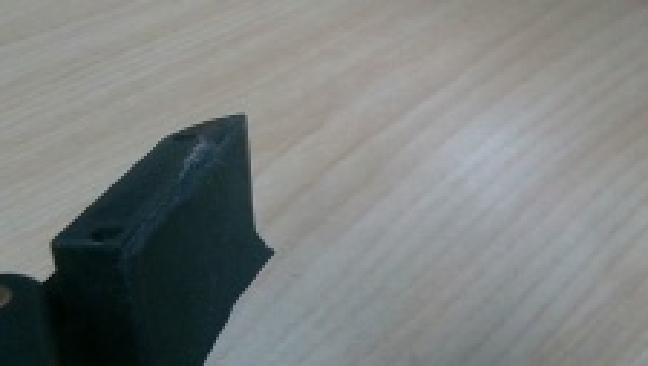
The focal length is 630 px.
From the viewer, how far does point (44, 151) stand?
189 mm

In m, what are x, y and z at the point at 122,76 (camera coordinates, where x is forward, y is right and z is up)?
(0.202, -0.061, 0.033)

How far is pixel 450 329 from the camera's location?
14.6cm

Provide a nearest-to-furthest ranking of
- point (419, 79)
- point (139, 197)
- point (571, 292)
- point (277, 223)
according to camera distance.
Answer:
1. point (139, 197)
2. point (571, 292)
3. point (277, 223)
4. point (419, 79)

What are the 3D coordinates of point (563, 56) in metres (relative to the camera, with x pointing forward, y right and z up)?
(0.186, 0.075, 0.040)

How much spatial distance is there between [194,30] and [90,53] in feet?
0.107

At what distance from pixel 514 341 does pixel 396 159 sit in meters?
0.058

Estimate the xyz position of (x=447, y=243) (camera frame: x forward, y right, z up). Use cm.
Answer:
(15.8, 3.2, -1.5)

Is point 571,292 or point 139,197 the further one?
point 571,292

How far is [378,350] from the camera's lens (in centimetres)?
14.6

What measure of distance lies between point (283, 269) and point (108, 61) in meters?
0.094

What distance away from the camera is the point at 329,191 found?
17.1 centimetres

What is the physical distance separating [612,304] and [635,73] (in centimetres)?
7.7

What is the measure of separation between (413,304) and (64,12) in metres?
0.154

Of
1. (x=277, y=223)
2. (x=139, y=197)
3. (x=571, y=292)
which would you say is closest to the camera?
(x=139, y=197)

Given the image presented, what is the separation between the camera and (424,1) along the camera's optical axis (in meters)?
0.206

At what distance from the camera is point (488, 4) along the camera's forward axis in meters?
0.202

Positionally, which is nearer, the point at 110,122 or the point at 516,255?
the point at 516,255

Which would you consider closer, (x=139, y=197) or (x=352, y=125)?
(x=139, y=197)

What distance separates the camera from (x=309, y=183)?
0.172 meters

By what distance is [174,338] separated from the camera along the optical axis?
3.09 inches

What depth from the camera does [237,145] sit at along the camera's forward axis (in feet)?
0.318

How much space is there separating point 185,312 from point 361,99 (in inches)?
4.56
